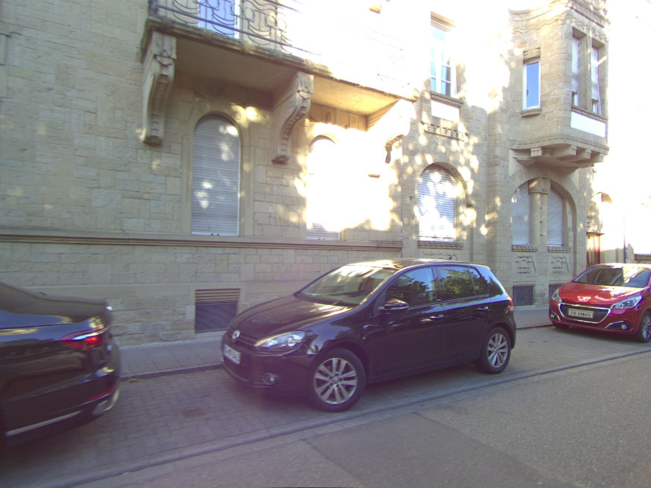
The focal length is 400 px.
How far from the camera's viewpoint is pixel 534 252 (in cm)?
1223

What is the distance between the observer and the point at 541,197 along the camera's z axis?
40.9ft

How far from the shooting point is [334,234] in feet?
28.2

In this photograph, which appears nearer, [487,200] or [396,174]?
[396,174]

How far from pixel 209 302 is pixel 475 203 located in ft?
25.4

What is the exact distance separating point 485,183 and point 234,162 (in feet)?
23.8

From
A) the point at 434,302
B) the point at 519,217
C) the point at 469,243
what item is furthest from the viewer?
the point at 519,217

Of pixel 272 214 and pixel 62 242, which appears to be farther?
pixel 272 214

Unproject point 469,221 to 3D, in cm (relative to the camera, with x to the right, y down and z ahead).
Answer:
(391, -58, 1104)

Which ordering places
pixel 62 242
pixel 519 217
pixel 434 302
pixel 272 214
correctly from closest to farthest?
pixel 434 302, pixel 62 242, pixel 272 214, pixel 519 217

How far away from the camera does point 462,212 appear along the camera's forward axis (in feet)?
36.0

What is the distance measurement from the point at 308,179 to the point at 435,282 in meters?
4.05

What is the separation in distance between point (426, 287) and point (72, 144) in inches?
213

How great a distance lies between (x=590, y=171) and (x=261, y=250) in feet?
42.1

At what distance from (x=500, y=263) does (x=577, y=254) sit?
4.00 metres

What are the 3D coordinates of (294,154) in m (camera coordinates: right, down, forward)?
(-0.61, -1.66, 7.72)

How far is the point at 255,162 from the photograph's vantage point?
7.35m

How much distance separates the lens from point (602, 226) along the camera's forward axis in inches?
595

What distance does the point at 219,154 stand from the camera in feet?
23.7

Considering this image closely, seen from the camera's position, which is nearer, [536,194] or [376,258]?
[376,258]

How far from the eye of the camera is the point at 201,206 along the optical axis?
703 cm

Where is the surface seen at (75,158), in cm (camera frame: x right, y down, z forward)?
(-370, -121, 582)

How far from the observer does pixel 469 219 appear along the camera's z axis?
11061 mm
